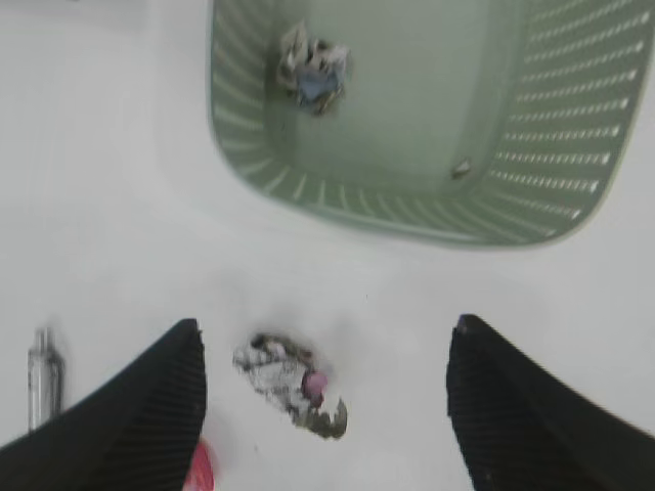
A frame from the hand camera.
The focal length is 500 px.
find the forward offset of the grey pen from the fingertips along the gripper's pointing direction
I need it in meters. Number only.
0.111
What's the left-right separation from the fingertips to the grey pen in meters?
0.141 to the left
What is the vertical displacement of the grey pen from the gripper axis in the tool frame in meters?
0.097 down
